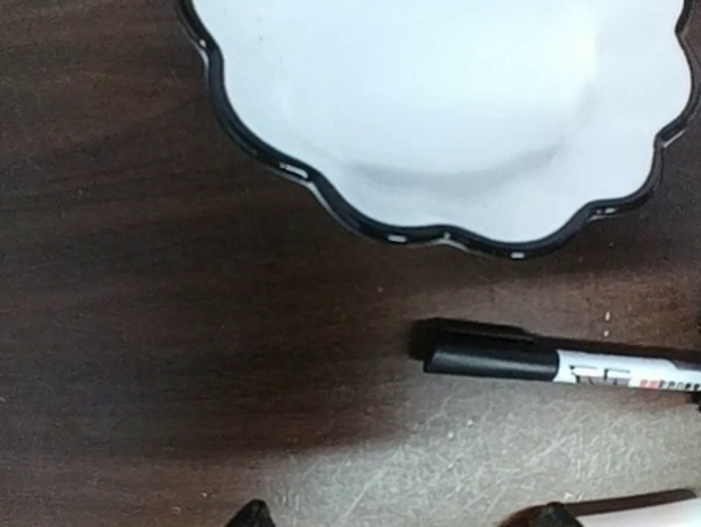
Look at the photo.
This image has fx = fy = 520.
Q1. I want to know how far the point at [428, 84] is from the camera.
A1. 14.9 cm

Q2. I want to know how far the point at [237, 233] is from the camera.
A2. 15.2 cm

Q3. I want to know how far the point at [136, 199] is from the camera.
A3. 14.9 cm

Q4. I want to know how far the point at [331, 400] is from the camera.
A4. 15.4 cm

Q5. I want to know how far the point at [282, 345] is from the camera.
A5. 15.3 cm

